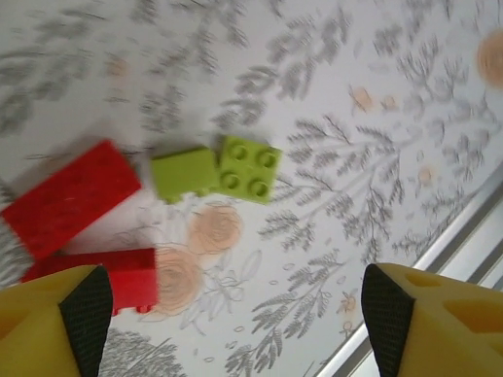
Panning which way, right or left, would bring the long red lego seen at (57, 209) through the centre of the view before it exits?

left

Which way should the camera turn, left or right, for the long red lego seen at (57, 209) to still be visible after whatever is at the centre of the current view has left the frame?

left

